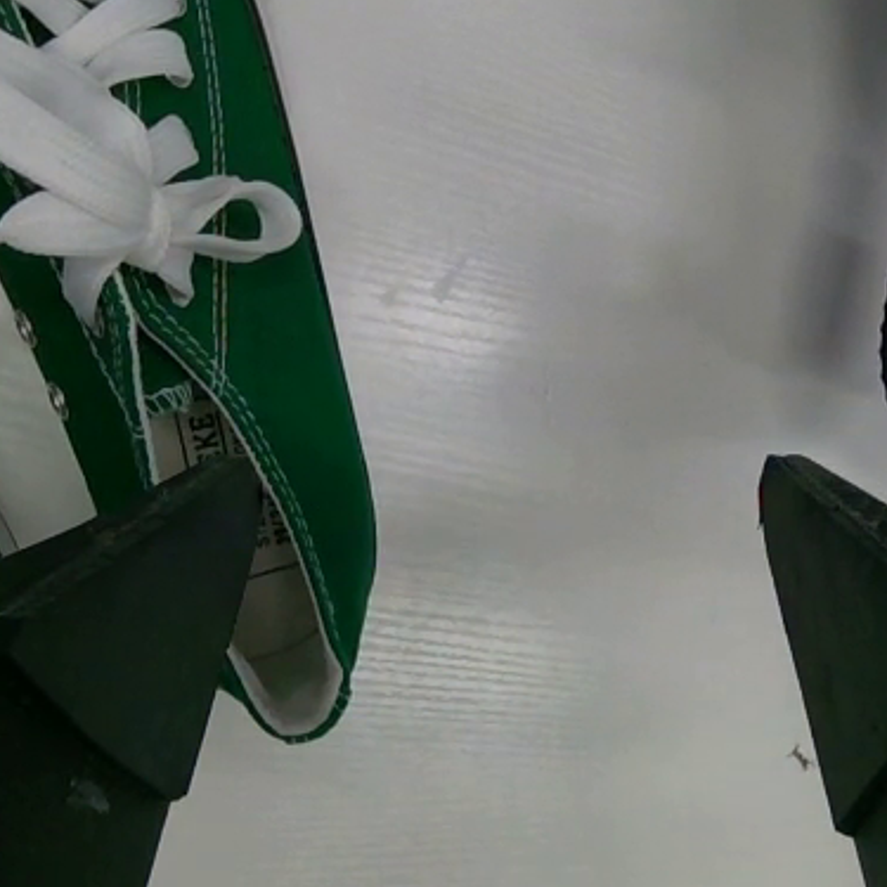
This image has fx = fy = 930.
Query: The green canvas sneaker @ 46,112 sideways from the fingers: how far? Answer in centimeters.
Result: The sideways correction needed to align the end effector with the green canvas sneaker @ 46,112 is 7.5 cm to the left.
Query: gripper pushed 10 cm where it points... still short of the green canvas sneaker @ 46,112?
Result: no
